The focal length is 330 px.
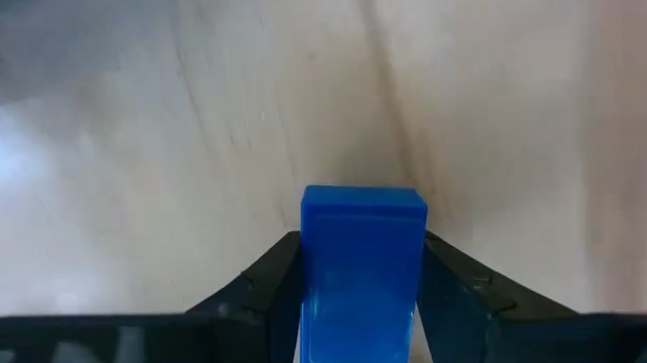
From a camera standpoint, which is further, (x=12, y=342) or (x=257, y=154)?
(x=257, y=154)

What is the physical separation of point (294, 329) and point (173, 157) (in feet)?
0.221

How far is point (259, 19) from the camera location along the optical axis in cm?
9.8

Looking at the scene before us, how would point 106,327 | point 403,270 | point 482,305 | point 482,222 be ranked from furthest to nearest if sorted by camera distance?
1. point 482,222
2. point 403,270
3. point 482,305
4. point 106,327

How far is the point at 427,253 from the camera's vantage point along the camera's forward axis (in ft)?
0.289

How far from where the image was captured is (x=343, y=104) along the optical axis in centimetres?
10.4

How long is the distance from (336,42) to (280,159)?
40mm

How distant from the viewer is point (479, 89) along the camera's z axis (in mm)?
102

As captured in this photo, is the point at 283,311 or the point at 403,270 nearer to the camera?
the point at 283,311

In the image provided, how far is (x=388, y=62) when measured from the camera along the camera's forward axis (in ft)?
0.330

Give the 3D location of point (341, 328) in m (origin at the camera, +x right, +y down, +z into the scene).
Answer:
(0.005, 0.042, 0.095)

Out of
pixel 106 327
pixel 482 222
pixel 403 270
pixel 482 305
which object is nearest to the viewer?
pixel 106 327

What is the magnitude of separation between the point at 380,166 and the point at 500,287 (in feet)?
0.174

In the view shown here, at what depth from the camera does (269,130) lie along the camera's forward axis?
10.7 cm

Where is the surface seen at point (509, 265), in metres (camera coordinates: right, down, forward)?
(0.066, 0.030, 0.117)

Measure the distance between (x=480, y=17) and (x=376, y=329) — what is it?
95mm

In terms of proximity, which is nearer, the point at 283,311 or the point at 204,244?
the point at 283,311

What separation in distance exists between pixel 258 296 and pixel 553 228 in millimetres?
105

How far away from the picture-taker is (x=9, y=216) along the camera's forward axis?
118mm

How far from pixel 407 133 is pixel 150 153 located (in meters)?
0.084

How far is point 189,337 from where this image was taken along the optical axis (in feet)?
0.114

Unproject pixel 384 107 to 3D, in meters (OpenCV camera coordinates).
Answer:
(0.019, -0.023, 0.104)

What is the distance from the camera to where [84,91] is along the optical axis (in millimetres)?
105
